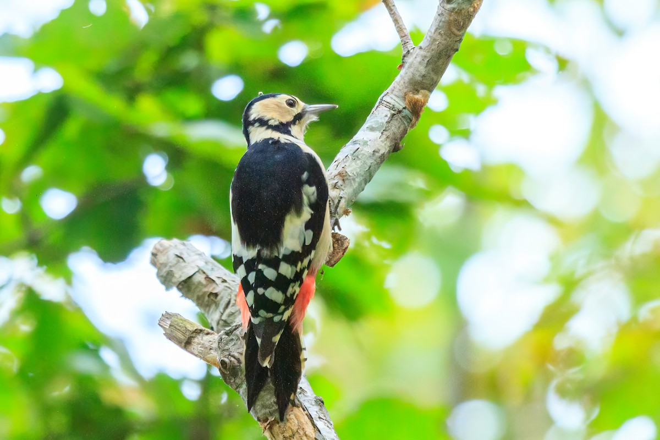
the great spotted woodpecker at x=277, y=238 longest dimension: 21.5 cm.
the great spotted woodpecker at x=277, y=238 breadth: 6.5 cm.
